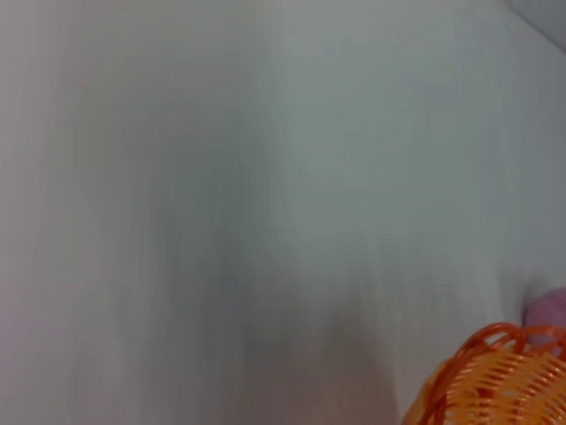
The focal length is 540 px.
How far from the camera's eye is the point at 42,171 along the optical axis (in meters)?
0.179

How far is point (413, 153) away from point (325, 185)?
0.317 ft

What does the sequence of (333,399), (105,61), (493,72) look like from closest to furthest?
(105,61) < (333,399) < (493,72)

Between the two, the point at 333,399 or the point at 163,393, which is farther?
the point at 333,399

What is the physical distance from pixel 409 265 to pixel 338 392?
9.7 centimetres

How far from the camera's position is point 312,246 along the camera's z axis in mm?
260

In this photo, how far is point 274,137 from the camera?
261 millimetres

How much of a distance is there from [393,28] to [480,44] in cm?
14.1

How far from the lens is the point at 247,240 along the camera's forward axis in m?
0.232

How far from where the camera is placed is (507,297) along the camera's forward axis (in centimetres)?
38.9

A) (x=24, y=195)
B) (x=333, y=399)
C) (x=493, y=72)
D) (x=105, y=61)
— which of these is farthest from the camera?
(x=493, y=72)

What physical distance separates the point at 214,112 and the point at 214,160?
0.023 m

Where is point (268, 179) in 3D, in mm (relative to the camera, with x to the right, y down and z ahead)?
(-4, -17, 250)

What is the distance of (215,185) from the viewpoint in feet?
0.747

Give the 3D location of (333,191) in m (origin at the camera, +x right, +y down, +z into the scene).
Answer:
(0.030, -0.012, 0.282)

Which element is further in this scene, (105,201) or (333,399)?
(333,399)

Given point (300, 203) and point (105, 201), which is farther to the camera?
point (300, 203)

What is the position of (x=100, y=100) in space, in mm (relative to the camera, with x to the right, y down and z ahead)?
(-65, -42, 200)

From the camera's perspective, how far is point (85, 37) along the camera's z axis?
0.204 m

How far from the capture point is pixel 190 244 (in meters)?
0.211

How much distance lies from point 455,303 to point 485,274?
0.052 meters

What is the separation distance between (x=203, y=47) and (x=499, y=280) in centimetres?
26.8

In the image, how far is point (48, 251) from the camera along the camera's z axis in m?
0.174
